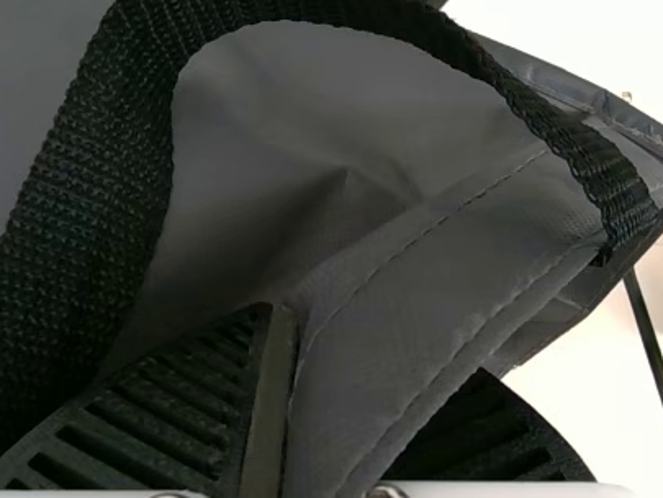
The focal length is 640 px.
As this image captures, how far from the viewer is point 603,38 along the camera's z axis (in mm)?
541

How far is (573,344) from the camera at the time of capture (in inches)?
17.77

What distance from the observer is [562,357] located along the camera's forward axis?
442 millimetres

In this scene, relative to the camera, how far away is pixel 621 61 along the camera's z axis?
582mm

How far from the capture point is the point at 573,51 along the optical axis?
0.55 m

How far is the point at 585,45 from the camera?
54.4 centimetres

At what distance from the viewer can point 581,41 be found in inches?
21.26
